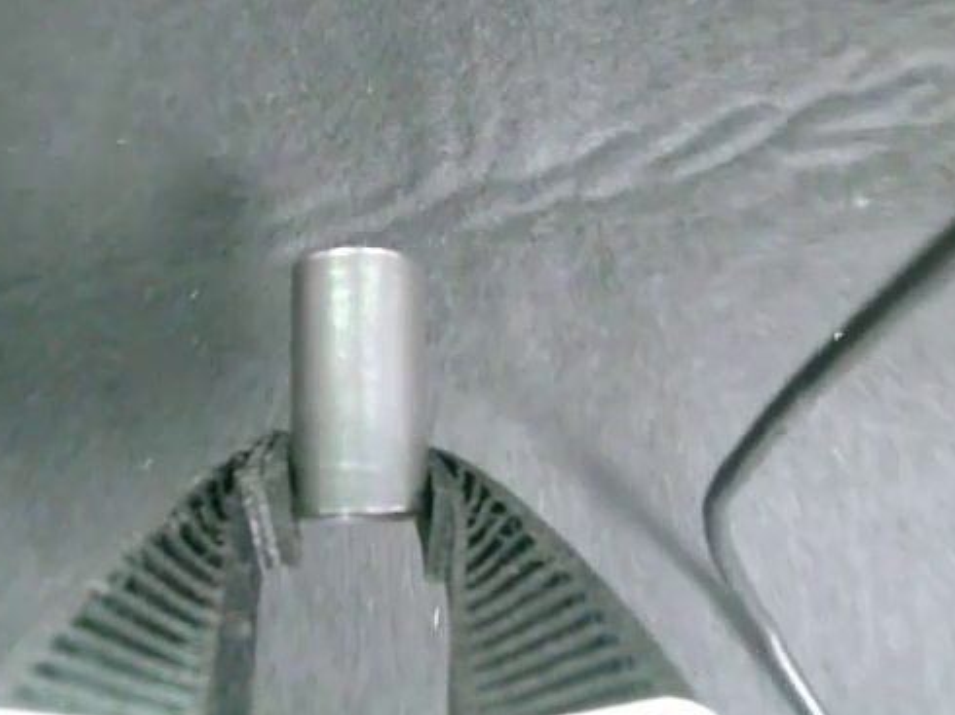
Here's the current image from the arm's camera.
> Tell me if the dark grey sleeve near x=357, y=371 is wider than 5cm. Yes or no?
No
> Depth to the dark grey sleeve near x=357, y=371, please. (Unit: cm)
It's 12.5cm away.
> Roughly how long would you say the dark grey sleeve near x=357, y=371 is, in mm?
Estimated 39mm.
